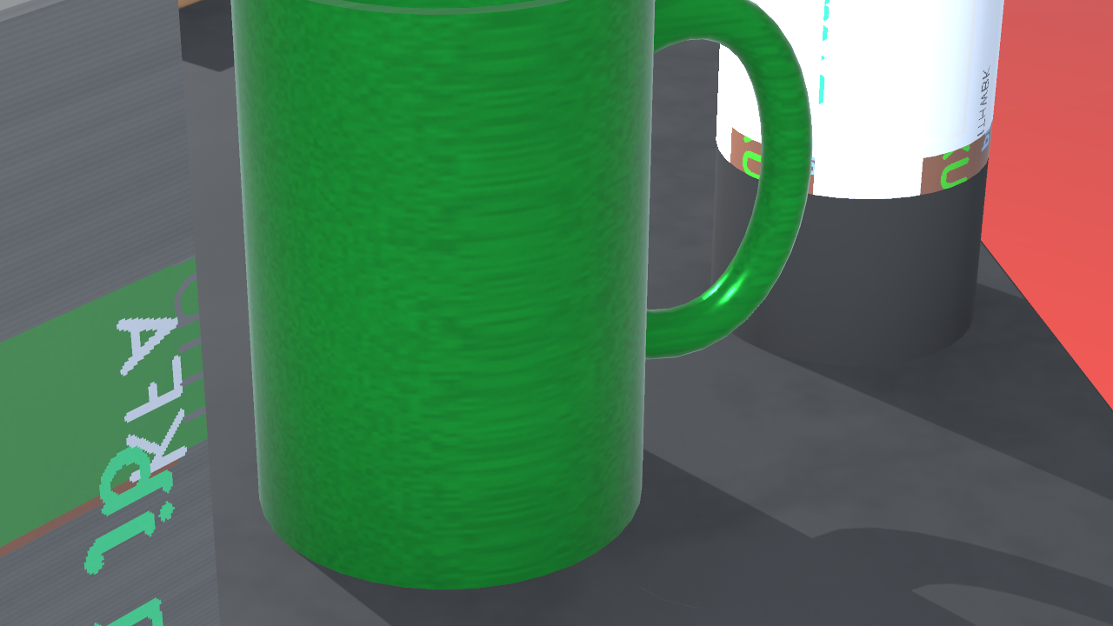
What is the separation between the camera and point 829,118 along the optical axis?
20.02 inches

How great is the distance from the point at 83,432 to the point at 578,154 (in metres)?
0.17

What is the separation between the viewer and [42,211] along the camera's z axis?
254 mm

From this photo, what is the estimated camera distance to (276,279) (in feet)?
1.45

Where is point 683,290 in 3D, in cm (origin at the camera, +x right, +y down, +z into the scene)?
(2.9, -0.5, 56.6)

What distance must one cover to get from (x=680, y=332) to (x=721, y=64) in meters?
0.07

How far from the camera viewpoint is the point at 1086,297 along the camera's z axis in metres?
2.61

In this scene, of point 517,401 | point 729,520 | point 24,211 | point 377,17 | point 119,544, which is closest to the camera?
point 24,211

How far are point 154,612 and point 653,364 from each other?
0.847 ft

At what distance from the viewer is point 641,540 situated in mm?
471

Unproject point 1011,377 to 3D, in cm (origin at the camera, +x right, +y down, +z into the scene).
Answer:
(9.9, 1.4, 53.0)

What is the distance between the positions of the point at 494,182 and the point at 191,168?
0.735ft

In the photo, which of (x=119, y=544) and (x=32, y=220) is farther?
(x=119, y=544)

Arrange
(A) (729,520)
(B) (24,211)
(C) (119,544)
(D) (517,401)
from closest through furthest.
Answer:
(B) (24,211) < (C) (119,544) < (D) (517,401) < (A) (729,520)

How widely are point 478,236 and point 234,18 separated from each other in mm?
60

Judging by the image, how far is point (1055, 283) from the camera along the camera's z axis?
8.665 feet

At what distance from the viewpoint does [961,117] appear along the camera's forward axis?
1.689 ft

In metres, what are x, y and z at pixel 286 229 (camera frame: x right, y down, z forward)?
(-0.048, -0.015, 0.434)

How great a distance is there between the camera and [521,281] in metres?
0.43

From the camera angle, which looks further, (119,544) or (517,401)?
(517,401)

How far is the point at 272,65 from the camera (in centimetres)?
42.1

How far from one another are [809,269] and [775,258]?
4.2 cm

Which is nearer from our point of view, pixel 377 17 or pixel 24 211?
pixel 24 211
